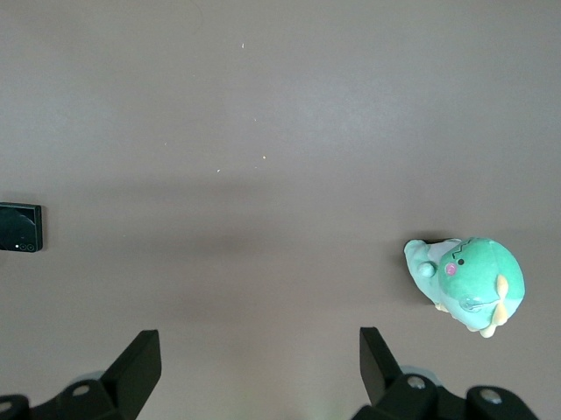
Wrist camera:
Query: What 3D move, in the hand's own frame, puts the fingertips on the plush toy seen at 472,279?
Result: You'd move 0.258 m to the right, 0.059 m down and 0.263 m forward.
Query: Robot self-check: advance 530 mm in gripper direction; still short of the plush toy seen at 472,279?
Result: no
